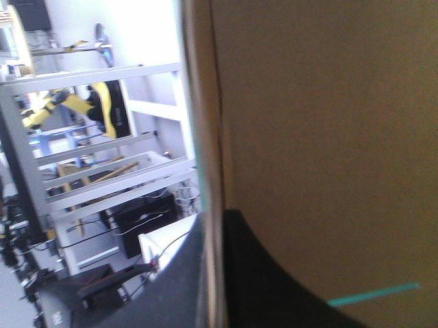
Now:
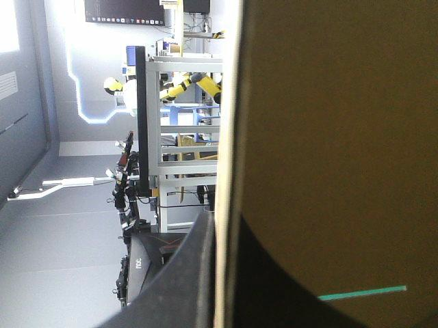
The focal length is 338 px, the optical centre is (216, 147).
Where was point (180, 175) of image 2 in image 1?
[73, 207]
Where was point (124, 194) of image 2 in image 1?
[13, 247]
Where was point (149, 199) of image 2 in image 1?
[46, 243]
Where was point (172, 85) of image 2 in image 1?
[32, 111]
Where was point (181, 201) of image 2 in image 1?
[82, 234]
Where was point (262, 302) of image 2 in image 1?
on the gripper
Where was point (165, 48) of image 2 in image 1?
[11, 72]
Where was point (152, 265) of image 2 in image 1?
[75, 314]
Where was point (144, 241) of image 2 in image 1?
[55, 292]
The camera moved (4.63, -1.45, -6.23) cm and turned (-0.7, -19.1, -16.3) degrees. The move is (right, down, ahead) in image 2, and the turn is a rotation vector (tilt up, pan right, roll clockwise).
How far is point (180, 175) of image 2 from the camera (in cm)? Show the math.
In image 1: (73, 207)
Lens distortion: small
Corrected for the turn = (73, 207) rotated by (0.7, 19.1, 16.3) degrees = (183, 174)
Parallax in x = 183 - 180 = 3 px, too small to triangulate
Depth ≈ 217.3 cm
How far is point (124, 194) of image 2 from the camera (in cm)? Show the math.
In image 1: (13, 247)
Lens distortion: small
Corrected for the turn = (13, 247) rotated by (0.7, 19.1, 16.3) degrees = (128, 192)
Parallax in x = 128 - 124 = 4 px, too small to triangulate
Depth ≈ 205.5 cm
